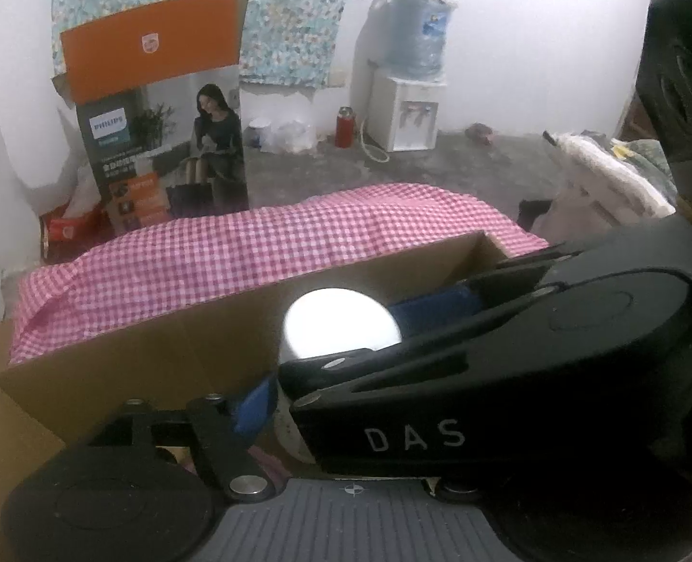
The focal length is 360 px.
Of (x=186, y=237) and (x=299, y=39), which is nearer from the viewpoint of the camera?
(x=186, y=237)

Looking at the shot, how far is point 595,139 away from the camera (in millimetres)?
561

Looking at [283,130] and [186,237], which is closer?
[186,237]

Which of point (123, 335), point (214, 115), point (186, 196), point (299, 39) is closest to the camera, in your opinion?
point (123, 335)

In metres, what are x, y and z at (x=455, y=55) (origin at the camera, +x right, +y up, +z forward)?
(0.524, 1.111, 1.468)

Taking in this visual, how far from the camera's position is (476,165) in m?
1.549

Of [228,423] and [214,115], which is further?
[214,115]

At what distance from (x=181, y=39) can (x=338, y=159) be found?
2.903 ft

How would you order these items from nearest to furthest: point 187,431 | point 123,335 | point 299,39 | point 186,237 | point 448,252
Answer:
point 187,431, point 123,335, point 448,252, point 186,237, point 299,39

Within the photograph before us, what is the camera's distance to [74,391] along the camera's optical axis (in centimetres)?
15.0

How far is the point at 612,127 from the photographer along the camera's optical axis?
2.060 meters

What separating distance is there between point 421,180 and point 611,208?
975mm

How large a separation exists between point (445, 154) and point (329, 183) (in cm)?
63.7

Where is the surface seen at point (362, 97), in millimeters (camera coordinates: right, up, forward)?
(71, 851, 1534)

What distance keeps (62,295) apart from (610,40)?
2.859 meters

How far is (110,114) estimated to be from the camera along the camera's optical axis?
67.9 cm

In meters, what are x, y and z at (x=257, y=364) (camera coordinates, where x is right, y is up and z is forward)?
(-0.047, -0.044, 0.185)

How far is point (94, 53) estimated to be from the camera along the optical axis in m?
0.544

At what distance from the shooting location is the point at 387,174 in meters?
1.398

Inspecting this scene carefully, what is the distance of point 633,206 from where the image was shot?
42.7cm

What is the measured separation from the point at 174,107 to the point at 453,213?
0.747m

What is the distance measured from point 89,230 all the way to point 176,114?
460mm

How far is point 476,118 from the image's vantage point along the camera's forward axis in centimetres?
175.8
